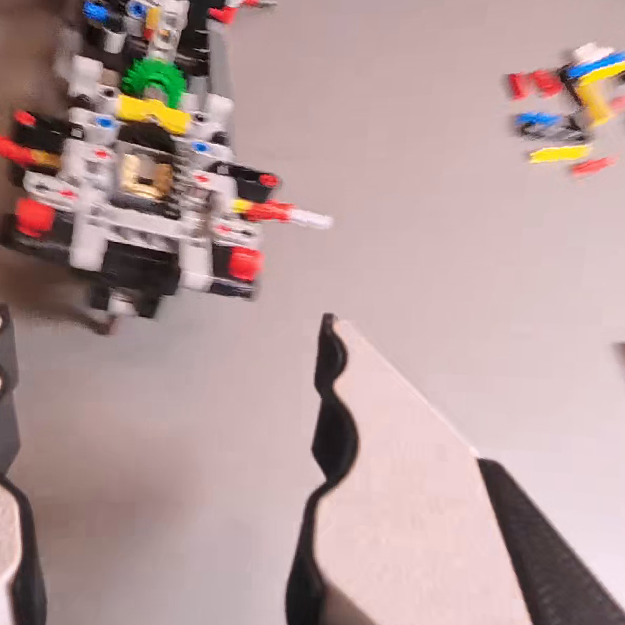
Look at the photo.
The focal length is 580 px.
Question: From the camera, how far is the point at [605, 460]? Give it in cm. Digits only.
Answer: 23.7

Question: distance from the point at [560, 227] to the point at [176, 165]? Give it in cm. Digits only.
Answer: 17.8

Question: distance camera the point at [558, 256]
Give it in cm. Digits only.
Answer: 28.1

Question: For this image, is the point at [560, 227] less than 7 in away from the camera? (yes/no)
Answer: No.

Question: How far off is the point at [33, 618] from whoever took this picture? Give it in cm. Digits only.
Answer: 6.5

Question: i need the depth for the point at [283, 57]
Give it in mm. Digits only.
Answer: 307

